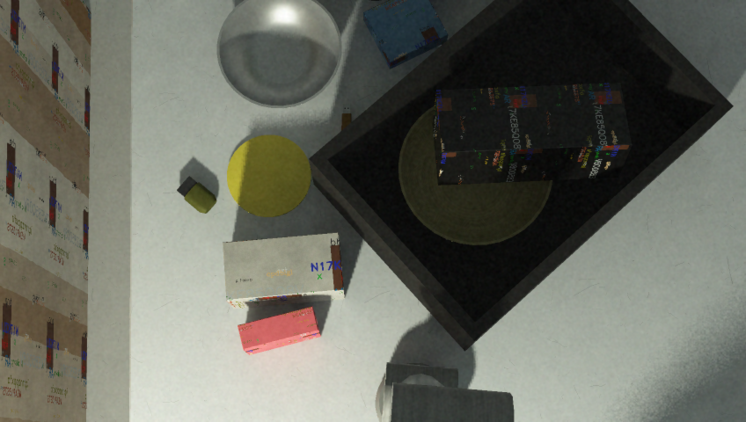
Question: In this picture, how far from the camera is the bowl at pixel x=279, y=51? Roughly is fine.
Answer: 5 ft

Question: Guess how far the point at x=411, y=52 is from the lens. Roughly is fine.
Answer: 5 ft

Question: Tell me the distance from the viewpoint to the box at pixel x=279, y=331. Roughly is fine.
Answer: 4 ft

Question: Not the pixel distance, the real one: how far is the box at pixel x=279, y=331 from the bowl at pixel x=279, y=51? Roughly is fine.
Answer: 1 ft

